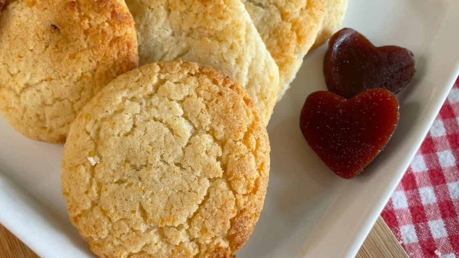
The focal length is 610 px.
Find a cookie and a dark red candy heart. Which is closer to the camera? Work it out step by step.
Cookie: pixel (167, 171), depth ~ 17.5 cm
Dark red candy heart: pixel (349, 127), depth ~ 20.1 cm
Compare the depths: 17.5 < 20.1
Closer to the camera: cookie
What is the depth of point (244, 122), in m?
0.177
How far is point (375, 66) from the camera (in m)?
0.213
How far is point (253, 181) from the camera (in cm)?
17.7
